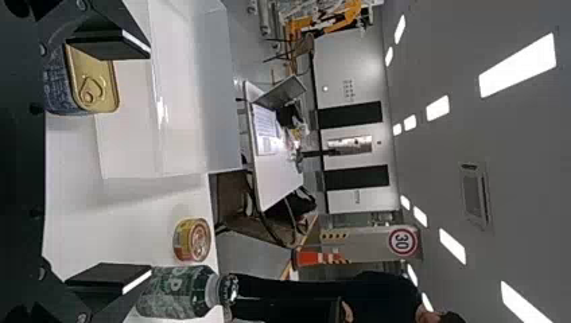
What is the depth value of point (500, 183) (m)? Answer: 3.17
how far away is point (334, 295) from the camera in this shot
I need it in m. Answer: 1.92
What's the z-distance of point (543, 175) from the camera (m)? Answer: 2.50
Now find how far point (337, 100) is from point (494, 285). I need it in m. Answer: 4.80
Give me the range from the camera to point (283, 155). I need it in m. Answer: 1.81
